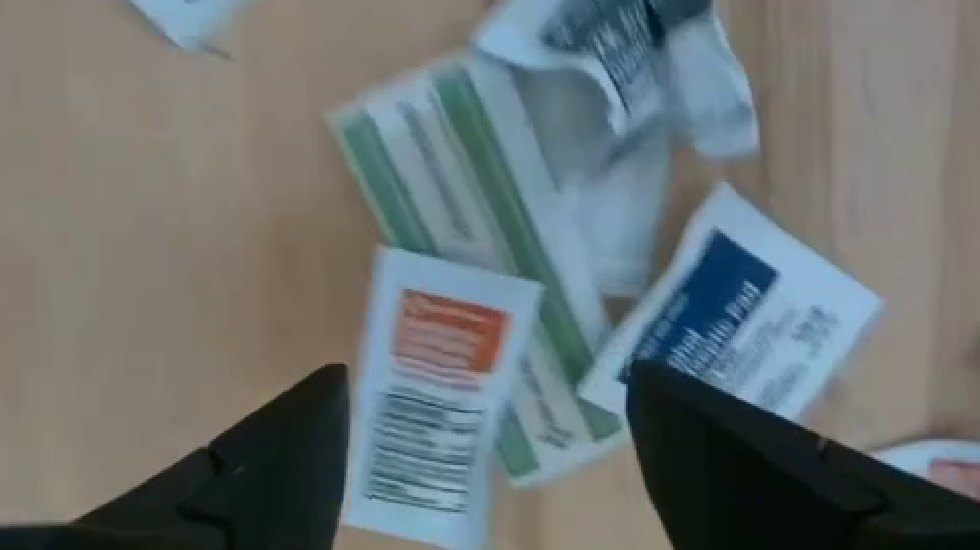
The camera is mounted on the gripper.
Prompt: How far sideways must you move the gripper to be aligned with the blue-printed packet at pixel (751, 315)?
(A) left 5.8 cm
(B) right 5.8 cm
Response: B

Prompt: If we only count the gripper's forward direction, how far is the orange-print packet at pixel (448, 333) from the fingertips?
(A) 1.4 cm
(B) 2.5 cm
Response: B

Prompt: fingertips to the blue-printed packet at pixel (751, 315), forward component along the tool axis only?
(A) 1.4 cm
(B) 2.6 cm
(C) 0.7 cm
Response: B

